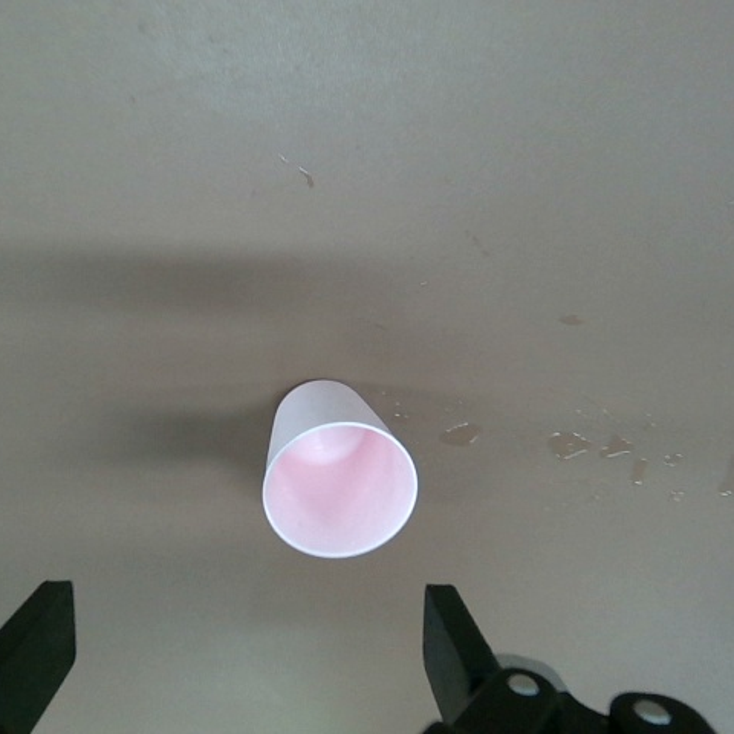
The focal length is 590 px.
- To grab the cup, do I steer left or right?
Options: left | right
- right
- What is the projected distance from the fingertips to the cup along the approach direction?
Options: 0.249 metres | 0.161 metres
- 0.161 metres
